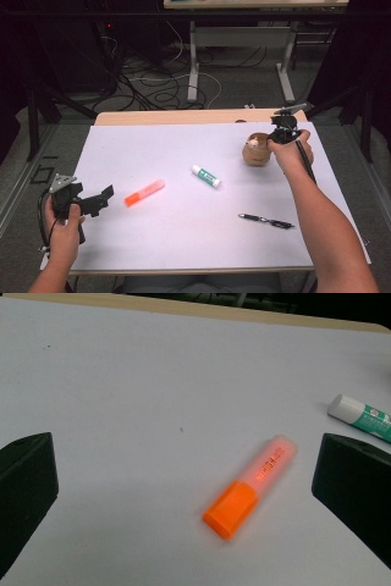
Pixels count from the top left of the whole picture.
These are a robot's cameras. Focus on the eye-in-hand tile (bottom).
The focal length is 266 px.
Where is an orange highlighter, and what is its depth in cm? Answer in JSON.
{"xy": [251, 486], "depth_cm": 20.2}
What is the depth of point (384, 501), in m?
0.068
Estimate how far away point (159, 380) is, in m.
0.283
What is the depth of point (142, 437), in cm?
22.8
